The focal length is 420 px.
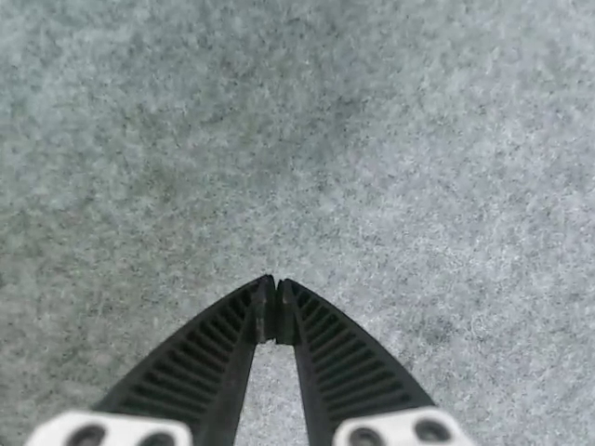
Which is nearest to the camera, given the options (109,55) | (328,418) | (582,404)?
(328,418)

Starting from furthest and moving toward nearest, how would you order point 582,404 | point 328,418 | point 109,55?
1. point 582,404
2. point 109,55
3. point 328,418

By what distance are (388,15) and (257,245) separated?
98 millimetres

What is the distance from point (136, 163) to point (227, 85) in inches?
1.71

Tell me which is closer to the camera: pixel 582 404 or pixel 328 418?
pixel 328 418

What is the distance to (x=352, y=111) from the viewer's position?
15.9 cm

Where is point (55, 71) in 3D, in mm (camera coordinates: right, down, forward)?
(-82, -51, 145)

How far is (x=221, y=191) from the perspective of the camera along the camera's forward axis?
0.16m

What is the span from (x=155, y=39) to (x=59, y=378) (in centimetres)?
13.6

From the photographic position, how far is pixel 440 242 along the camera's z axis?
0.576 feet

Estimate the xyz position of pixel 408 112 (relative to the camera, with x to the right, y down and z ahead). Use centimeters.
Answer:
(4.4, -4.1, 16.2)

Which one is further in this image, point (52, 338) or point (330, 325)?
point (52, 338)

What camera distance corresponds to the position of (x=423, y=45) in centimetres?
15.6

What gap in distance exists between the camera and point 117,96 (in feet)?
0.49

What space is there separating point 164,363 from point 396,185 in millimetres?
113

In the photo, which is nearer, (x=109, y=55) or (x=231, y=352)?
(x=231, y=352)

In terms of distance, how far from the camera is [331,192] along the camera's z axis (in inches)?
6.51

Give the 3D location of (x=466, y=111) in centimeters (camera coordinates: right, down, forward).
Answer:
(6.7, -4.2, 16.4)

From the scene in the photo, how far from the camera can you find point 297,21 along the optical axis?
15.0 cm

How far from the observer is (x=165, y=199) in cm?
15.9

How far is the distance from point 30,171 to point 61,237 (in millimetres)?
26

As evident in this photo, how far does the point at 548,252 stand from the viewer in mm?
182

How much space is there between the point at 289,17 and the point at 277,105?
0.099 feet
